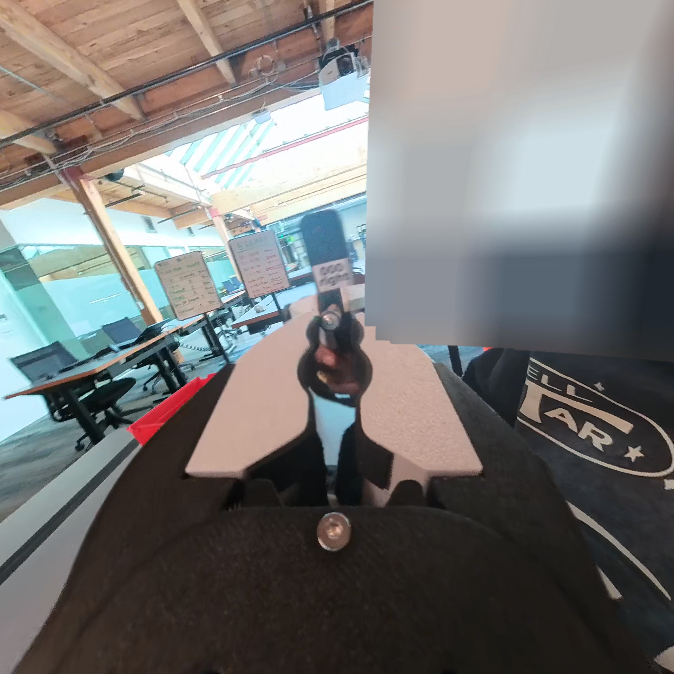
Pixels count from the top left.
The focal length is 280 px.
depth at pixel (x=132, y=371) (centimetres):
491.1
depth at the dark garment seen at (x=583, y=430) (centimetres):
22.5
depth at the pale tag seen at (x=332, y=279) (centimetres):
30.1
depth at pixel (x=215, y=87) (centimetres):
353.5
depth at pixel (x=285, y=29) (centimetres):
262.2
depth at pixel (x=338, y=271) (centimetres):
29.8
